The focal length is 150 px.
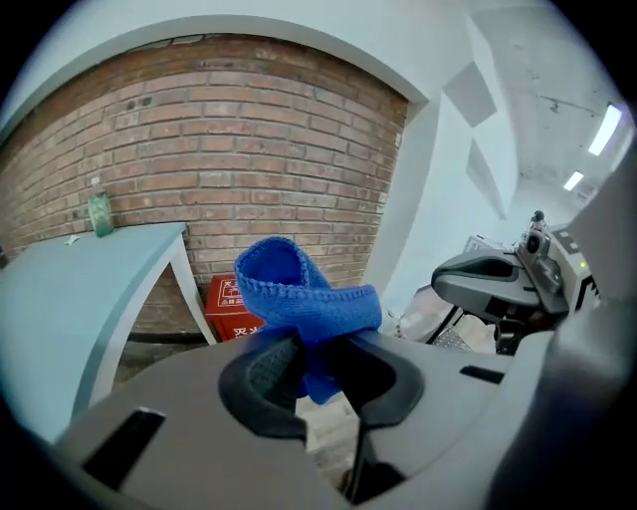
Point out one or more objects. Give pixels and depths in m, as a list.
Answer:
- blue cloth (298, 290): 0.072 m

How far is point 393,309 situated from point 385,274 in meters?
0.39

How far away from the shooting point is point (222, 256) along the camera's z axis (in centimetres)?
56.2

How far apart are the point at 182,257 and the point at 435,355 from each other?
677 millimetres

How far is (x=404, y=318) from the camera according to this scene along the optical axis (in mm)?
1179

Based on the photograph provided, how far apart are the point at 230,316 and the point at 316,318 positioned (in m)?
0.48

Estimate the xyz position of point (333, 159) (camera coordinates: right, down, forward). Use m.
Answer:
(0.060, -0.383, 0.548)

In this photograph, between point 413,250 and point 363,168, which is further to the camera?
point 413,250

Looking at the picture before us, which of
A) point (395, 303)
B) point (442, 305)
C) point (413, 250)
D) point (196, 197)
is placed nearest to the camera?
point (196, 197)

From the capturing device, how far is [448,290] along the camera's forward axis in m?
0.11

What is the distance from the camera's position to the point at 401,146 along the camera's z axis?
24.15 inches

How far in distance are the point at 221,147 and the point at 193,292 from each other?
1.858ft

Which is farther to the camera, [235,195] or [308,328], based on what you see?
[235,195]

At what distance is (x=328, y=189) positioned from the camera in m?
0.60

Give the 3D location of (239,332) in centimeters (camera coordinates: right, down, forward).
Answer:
(-30.1, 29.5, 49.2)

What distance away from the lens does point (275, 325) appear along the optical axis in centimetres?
7.7

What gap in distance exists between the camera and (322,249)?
29.35 inches

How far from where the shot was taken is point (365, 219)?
0.76 m
